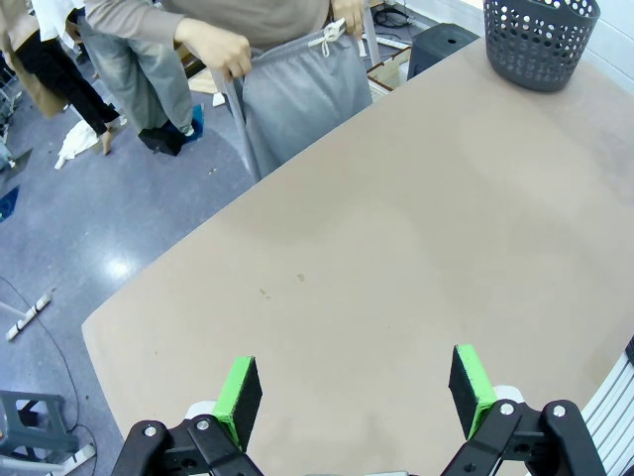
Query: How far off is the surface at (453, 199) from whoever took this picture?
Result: Relative to the camera, the surface at (453, 199) sits at a depth of 503 mm.
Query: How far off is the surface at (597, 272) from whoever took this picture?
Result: Relative to the camera, the surface at (597, 272) sits at a depth of 404 mm.
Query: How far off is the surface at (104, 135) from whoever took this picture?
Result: Relative to the camera, the surface at (104, 135) sits at a depth of 2009 mm.
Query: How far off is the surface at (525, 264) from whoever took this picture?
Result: Relative to the camera, the surface at (525, 264) sits at a depth of 437 mm.
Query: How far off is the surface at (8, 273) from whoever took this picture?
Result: Relative to the camera, the surface at (8, 273) sits at a depth of 1829 mm.
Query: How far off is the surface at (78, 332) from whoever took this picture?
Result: Relative to the camera, the surface at (78, 332) sits at a depth of 1514 mm.
